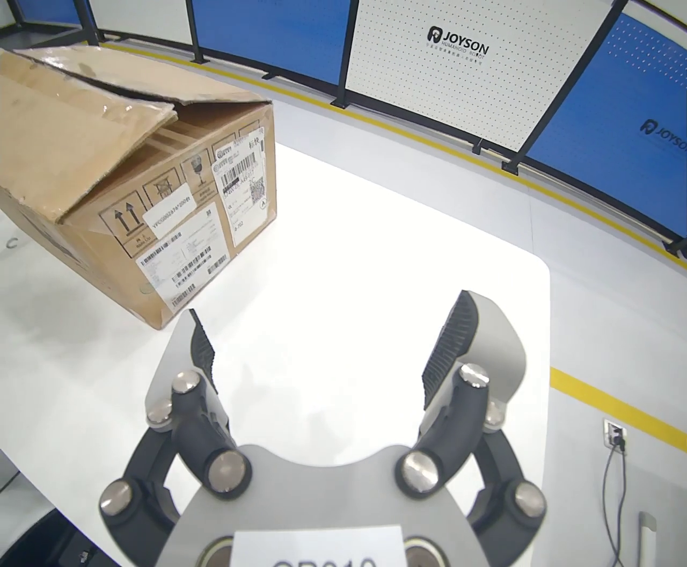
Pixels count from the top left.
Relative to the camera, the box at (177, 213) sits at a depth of 24.0 cm.
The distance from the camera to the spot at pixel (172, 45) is 232.4 cm.
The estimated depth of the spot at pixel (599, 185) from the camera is 180.6 cm.
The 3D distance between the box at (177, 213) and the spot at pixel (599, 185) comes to 278.1 cm.
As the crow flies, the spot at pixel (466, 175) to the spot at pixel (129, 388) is 213.2 cm.
